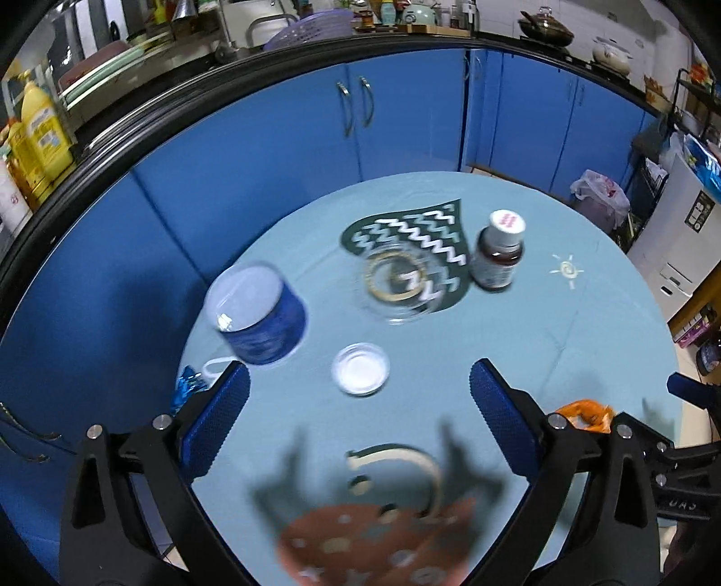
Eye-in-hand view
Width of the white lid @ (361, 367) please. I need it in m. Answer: Looks like 0.043 meters.
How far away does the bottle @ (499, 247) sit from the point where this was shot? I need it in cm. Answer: 20.3 centimeters, roughly.
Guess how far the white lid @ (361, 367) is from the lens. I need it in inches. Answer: I'd estimate 8.2 inches.
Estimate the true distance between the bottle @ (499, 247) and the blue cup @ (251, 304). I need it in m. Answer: Close to 0.200 meters.
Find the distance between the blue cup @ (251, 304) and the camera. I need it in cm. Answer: That's 19.9 centimeters.
